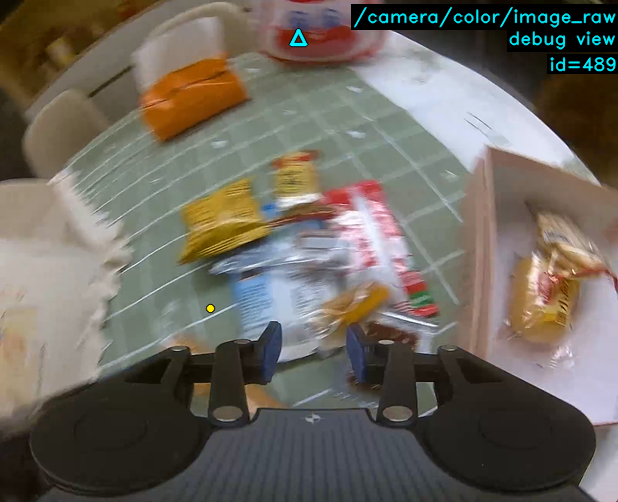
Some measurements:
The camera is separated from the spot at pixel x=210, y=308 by 23.9 cm.
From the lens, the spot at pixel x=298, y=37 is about 33.7 cm away.
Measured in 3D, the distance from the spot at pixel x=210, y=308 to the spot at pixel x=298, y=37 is 39.6 cm.
